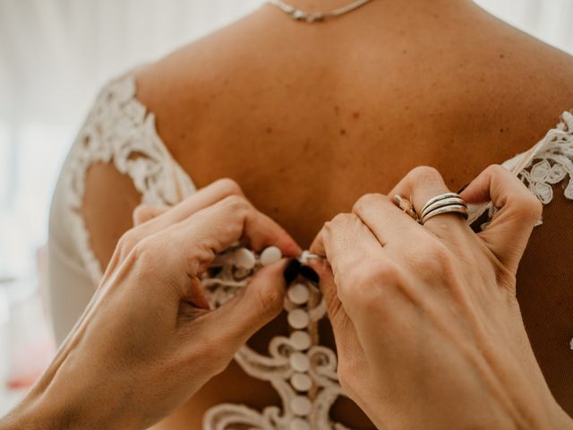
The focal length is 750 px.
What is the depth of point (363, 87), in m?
0.395
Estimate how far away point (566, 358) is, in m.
0.368
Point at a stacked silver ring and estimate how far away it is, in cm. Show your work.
Position in the image: (443, 206)
Edge pixels: (420, 212), (465, 202)
Size in pixels = √((465 − 420)² + (212 − 202)²) = 46 px
Real size ≈ 2.0 cm
Distance = focal length × real size ÷ size in pixels = 750 × 2.0 ÷ 46 = 32.6 cm
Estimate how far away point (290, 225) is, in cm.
40.4
